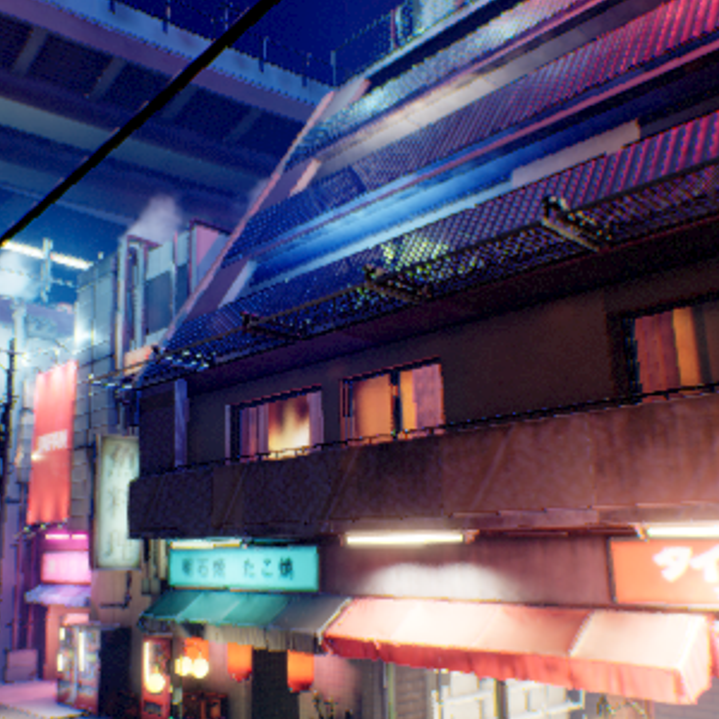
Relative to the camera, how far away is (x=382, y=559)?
1184 centimetres

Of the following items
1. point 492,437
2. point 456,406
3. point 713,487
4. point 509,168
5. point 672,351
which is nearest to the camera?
point 713,487

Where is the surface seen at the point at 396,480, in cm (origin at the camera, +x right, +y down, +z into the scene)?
(45, 166, 1052)

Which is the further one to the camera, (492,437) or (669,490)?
(492,437)

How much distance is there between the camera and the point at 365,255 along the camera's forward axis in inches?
513

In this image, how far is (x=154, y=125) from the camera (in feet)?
120

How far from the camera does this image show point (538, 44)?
15472 mm

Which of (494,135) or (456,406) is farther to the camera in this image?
(494,135)

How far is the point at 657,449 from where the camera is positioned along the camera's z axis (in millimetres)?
8310

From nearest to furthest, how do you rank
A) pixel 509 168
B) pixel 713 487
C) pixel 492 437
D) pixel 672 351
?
pixel 713 487
pixel 492 437
pixel 672 351
pixel 509 168

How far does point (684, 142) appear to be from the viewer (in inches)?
378

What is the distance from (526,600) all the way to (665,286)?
4310mm

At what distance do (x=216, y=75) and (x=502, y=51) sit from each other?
22656 mm

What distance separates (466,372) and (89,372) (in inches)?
558

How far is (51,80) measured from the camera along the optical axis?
33334mm

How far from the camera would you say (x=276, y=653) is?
16041mm

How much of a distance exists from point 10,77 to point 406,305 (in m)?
28.9

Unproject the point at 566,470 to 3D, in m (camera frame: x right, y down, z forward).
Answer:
(2.27, 1.27, 8.92)

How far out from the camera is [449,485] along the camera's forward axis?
9.94 m

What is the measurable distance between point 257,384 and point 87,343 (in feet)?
32.3

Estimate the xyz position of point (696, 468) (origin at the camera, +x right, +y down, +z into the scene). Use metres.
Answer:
(3.28, 1.10, 8.03)

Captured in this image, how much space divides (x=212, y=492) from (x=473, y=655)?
5.53 metres
